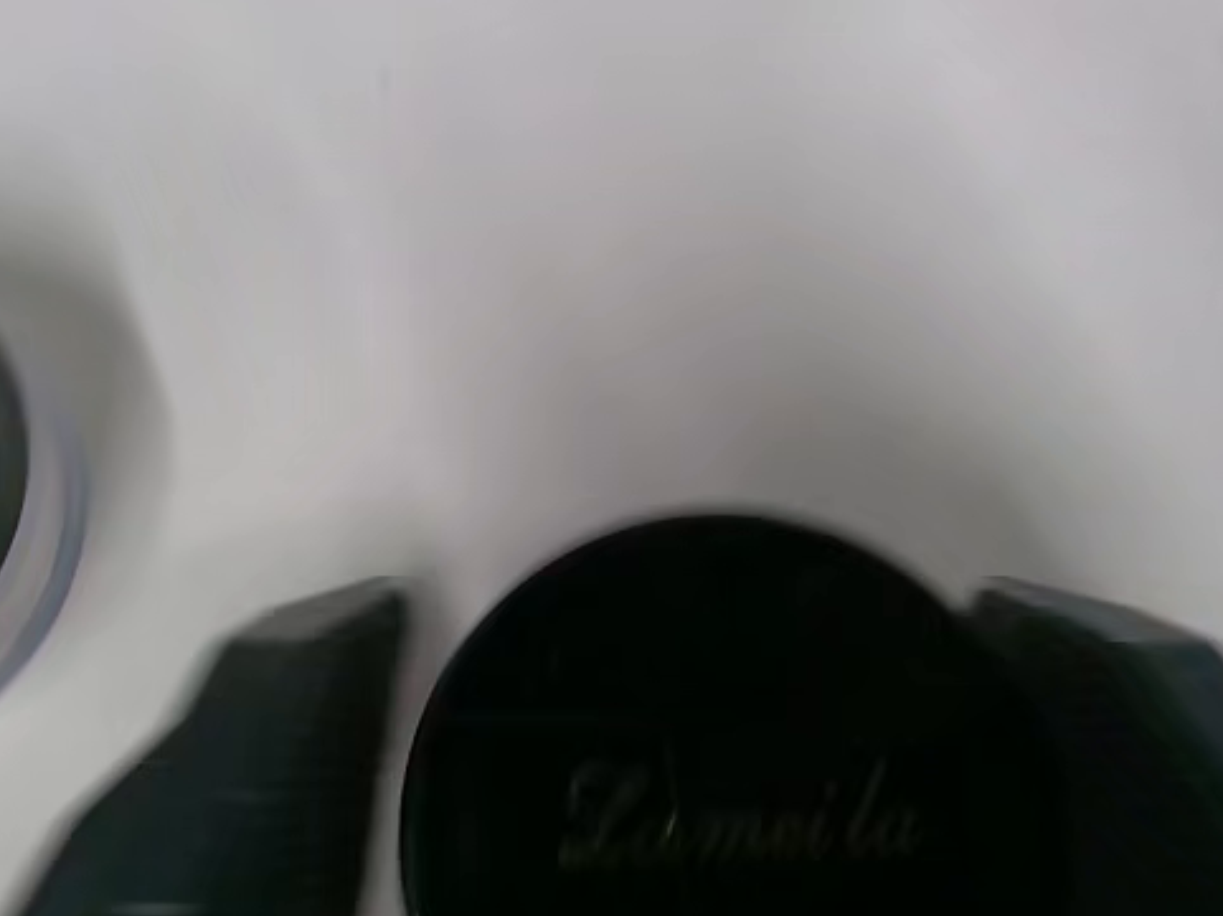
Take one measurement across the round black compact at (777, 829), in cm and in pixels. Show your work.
True span ≈ 4.8 cm
Opposite edges: (402, 829), (1059, 829)
Apparent span = 1059 - 402 = 657 px
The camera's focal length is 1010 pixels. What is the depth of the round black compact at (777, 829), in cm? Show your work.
Depth = focal length * true span / apparent span = 1010 * 4.8 / 657 = 7.4 cm
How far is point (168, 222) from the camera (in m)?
0.110
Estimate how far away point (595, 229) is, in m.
0.114
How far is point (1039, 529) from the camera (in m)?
0.106
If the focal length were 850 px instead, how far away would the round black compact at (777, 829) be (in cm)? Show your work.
Depth = focal length * true span / apparent span = 850 * 4.8 / 657 = 6.2 cm
